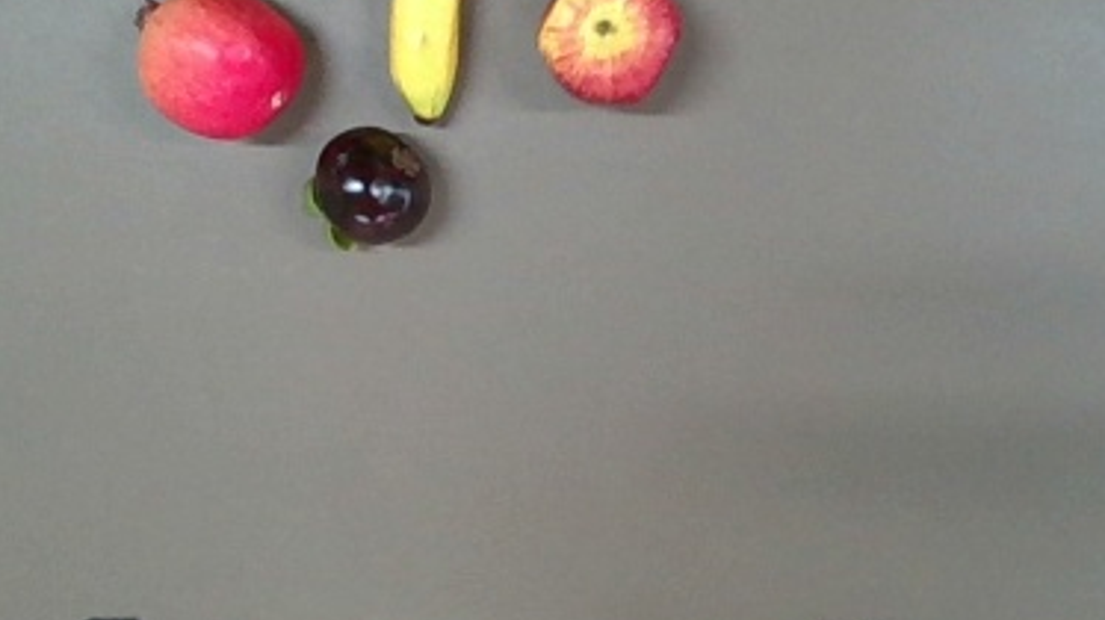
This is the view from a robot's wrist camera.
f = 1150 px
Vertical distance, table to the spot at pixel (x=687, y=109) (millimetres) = 0
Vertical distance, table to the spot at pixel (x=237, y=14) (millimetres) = 57
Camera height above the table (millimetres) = 614
